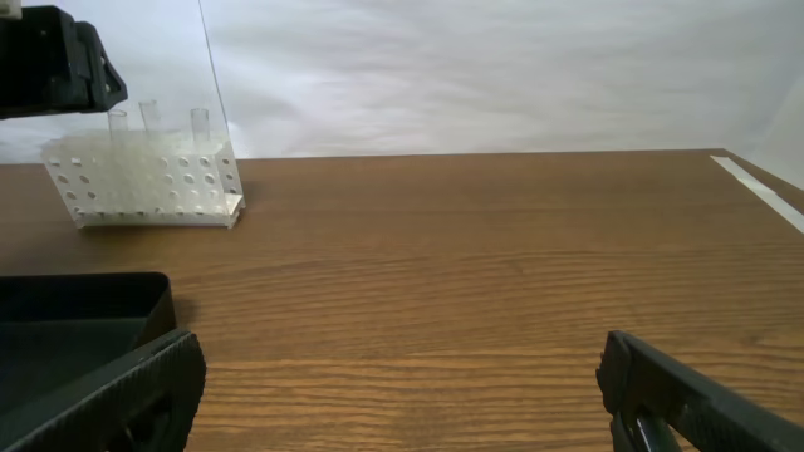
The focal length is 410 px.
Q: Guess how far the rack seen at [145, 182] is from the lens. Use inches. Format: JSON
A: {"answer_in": 16.9}
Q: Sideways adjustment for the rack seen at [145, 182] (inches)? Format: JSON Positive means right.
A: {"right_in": -11.5}
